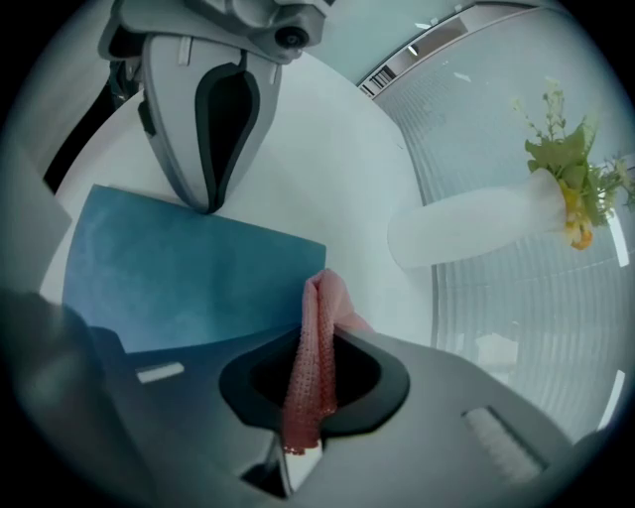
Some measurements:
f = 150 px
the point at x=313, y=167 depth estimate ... 174 mm
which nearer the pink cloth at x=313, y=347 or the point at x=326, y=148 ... the pink cloth at x=313, y=347
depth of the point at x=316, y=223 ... 159 mm
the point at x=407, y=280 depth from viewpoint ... 251 mm
